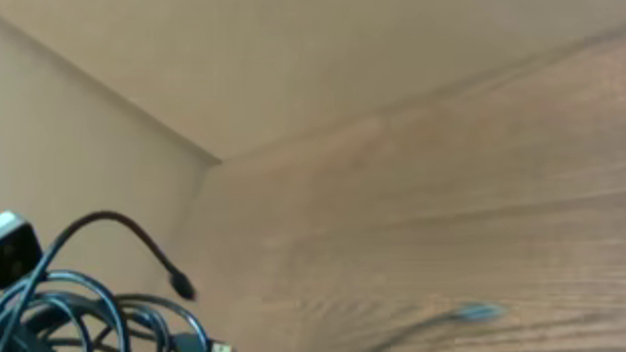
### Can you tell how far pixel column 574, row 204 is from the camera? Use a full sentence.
In this image, the depth of pixel column 574, row 204 is roughly 0.519 meters.

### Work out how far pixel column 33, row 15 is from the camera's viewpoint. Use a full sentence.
Pixel column 33, row 15 has a depth from the camera of 0.936 meters.

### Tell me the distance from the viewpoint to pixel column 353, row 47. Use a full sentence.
Pixel column 353, row 47 appears at a camera distance of 0.731 meters.

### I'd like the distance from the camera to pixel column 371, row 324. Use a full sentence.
Seen from the camera, pixel column 371, row 324 lies at a depth of 0.629 meters.

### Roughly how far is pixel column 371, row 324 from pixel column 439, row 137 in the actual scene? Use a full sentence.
The vector from pixel column 371, row 324 to pixel column 439, row 137 has a length of 0.209 meters.

